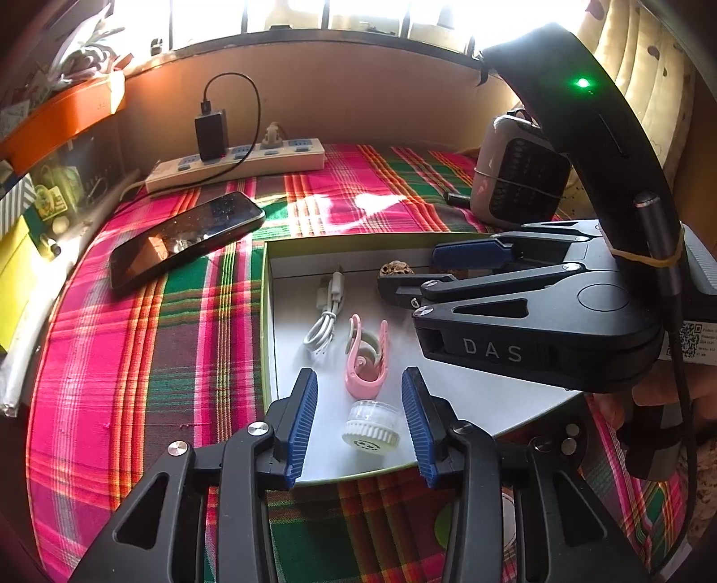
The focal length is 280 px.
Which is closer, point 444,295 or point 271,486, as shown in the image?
point 271,486

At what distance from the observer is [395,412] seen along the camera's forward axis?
116 millimetres

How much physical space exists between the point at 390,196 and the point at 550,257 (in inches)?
8.60

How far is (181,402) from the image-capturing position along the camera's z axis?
13.1 centimetres

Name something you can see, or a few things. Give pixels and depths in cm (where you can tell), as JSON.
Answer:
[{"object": "phone", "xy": [186, 238], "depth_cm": 20.7}, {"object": "coiled white cable", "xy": [325, 321]}, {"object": "pink clip", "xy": [368, 363], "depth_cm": 14.7}, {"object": "shallow white box", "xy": [269, 341]}, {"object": "plaid cloth", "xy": [135, 359], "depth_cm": 14.1}, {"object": "power strip", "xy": [276, 162], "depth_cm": 30.9}]

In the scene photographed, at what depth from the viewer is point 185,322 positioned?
16.5 cm

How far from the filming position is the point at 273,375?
0.14 m

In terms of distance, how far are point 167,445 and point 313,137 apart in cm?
49.2

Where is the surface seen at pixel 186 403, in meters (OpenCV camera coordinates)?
(-0.101, 0.057, 0.131)

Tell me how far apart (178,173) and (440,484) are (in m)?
0.40

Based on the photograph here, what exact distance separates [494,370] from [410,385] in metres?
0.04

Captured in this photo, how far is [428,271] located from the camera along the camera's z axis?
0.715 ft

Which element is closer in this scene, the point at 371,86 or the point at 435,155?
the point at 371,86

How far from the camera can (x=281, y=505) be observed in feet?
0.35

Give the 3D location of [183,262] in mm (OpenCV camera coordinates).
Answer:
(-148, -36, 200)

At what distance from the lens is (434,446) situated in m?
0.07

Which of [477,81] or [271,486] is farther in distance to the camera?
[477,81]

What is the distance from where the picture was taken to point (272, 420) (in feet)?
0.27
